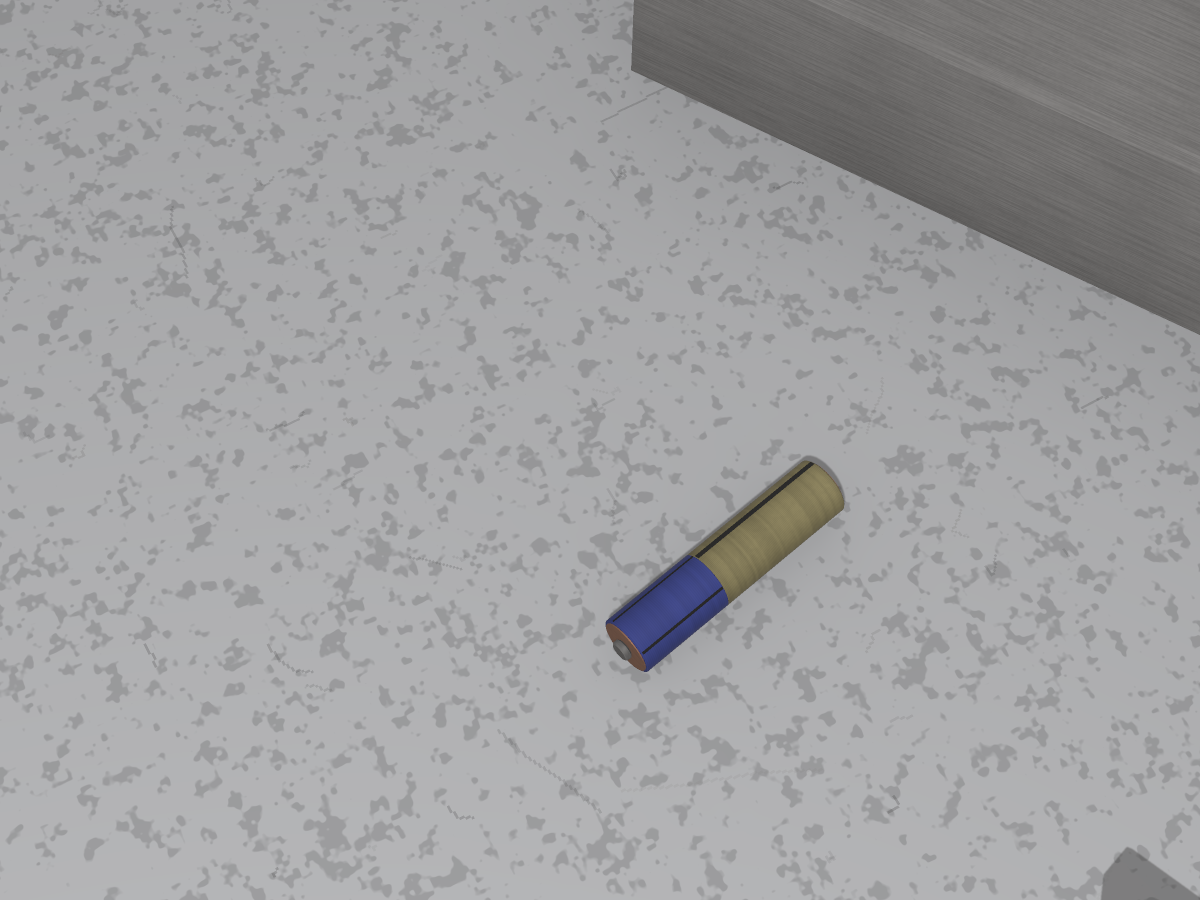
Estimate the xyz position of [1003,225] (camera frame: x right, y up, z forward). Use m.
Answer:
(0.072, 0.040, 0.352)

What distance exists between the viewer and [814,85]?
34.7cm

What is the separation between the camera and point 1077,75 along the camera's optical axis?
36.9 cm

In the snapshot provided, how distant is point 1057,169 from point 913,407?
4.7 cm

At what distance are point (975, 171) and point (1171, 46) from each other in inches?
2.30

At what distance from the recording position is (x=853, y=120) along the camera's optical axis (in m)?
0.349

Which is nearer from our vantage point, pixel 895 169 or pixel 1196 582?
pixel 1196 582

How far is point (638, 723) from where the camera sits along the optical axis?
316 mm

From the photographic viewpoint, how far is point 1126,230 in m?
0.335

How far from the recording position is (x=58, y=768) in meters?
0.312

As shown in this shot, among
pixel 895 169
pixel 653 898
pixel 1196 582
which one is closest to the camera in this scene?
pixel 653 898

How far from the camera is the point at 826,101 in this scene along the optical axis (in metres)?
0.349

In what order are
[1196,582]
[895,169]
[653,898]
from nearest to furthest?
[653,898]
[1196,582]
[895,169]

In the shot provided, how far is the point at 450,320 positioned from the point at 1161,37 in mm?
145

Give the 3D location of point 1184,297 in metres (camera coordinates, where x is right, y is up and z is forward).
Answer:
(0.101, 0.026, 0.342)

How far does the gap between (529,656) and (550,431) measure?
0.134 feet

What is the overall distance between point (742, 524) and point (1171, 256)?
0.287 feet

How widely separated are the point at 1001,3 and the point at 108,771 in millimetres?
215

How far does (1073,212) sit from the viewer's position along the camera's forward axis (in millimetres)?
338

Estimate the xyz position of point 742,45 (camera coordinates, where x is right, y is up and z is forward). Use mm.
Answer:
(25, 71, 348)

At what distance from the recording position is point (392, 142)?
0.365 meters
